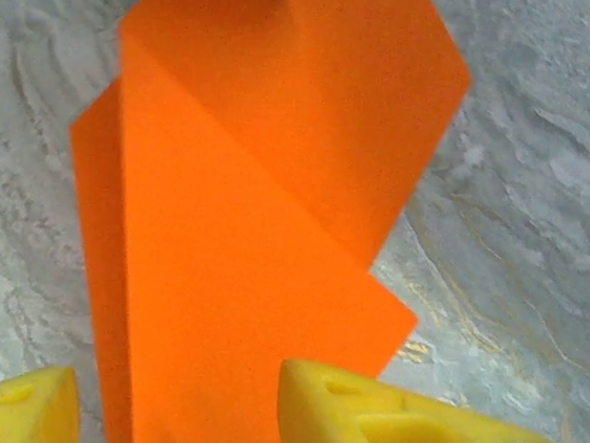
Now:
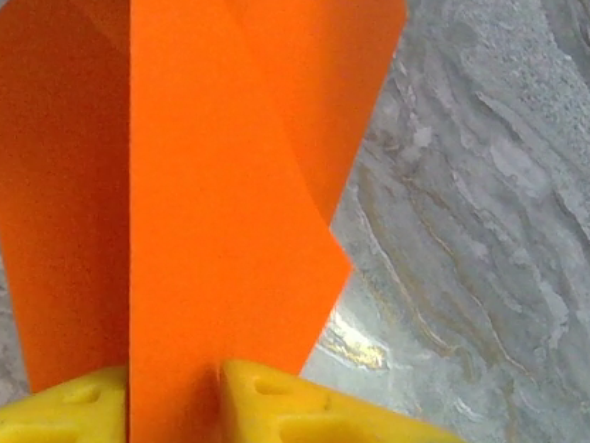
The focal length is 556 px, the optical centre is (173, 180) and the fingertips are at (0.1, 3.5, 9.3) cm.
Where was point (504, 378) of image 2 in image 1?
[560, 377]
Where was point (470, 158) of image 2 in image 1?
[526, 172]
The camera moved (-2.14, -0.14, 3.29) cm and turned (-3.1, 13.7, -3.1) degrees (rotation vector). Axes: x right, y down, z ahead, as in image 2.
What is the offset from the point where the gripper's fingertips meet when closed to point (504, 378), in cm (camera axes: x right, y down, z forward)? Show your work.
In image 1: (560, 377)
Lens distortion: small
With the camera's turn undone = (560, 377) rotated by (3.1, -13.7, 3.1) degrees = (375, 337)
Parallax in x = 375 − 504 = -129 px
Pixels from centre = 375 − 173 = 202 px
Depth = (focal length × move right − pixels from centre × move ahead) ÷ parallax = (556 × (-2.14) − 202 × 3.29) ÷ (-129) = (-1189.84 − 664.58) ÷ (-129) = -1854.42 ÷ (-129) = 14.4 cm
Right of the camera = (x − centre x) × depth ÷ focal length = (504 − 173) × 14.4 ÷ 556 = 8.6 cm
Down from the camera = (y − centre y) × depth ÷ focal length = (378 − 180) × 14.4 ÷ 556 = 5.1 cm
Offset = (right, down, depth) − fingertips = (8.6, 5.1, 14.4) − (0.1, 3.5, 9.3) = (8.5, 1.6, 5.1) cm
Is that point where the fingertips would close? no
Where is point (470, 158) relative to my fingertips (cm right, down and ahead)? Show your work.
In image 1: (526, 172)
Lens distortion: small
With the camera's turn undone = (526, 172) rotated by (3.1, -13.7, 3.1) degrees = (362, 158)
Parallax in x = 362 − 470 = -108 px
Pixels from centre = 362 − 173 = 189 px
Depth = (focal length × move right − pixels from centre × move ahead) ÷ parallax = (556 × (-2.14) − 189 × 3.29) ÷ (-108) = (-1189.84 − 621.81) ÷ (-108) = -1811.65 ÷ (-108) = 16.8 cm
Right of the camera = (x − centre x) × depth ÷ focal length = (470 − 173) × 16.8 ÷ 556 = 9.0 cm
Down from the camera = (y − centre y) × depth ÷ focal length = (158 − 180) × 16.8 ÷ 556 = -0.7 cm
Offset = (right, down, depth) − fingertips = (9.0, -0.7, 16.8) − (0.1, 3.5, 9.3) = (8.9, -4.2, 7.5) cm
Is that point where the fingertips would close? no
